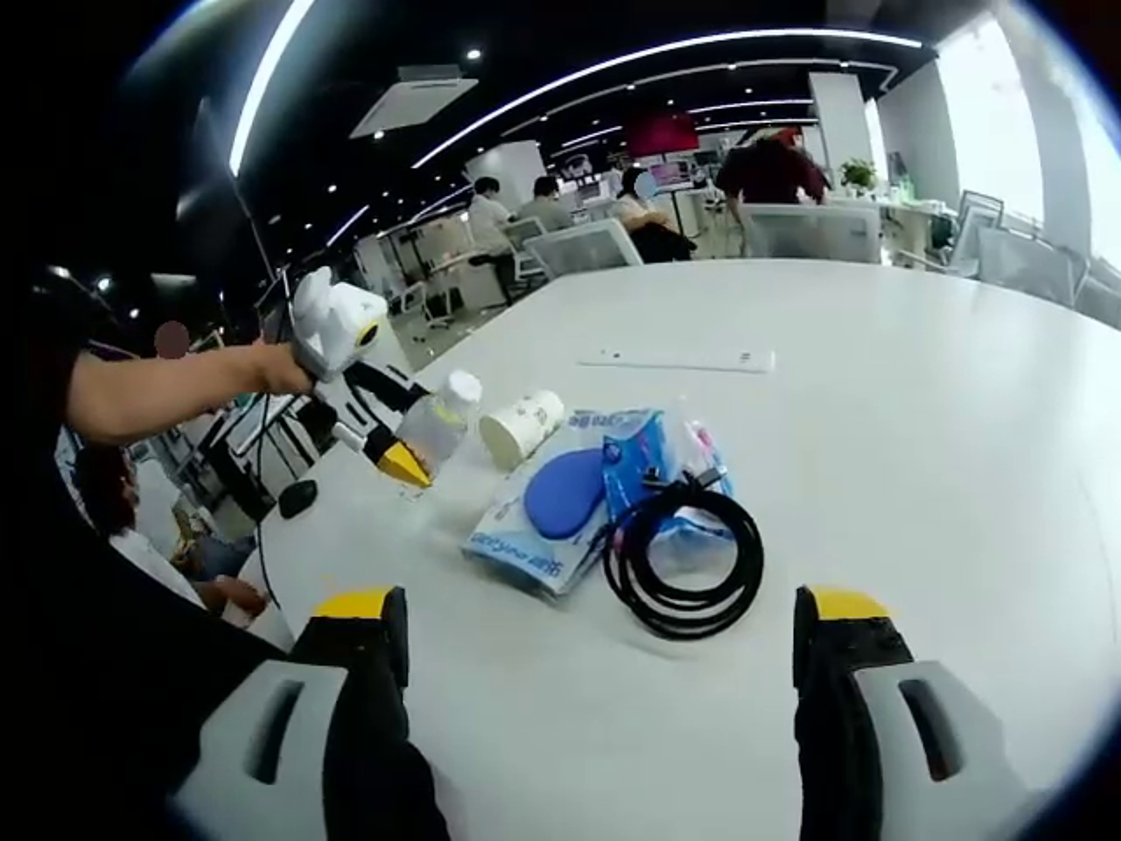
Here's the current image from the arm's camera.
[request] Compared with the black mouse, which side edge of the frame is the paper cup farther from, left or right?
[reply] left
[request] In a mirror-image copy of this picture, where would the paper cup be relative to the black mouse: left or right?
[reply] left
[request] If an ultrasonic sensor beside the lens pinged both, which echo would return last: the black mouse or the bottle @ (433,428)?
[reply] the black mouse
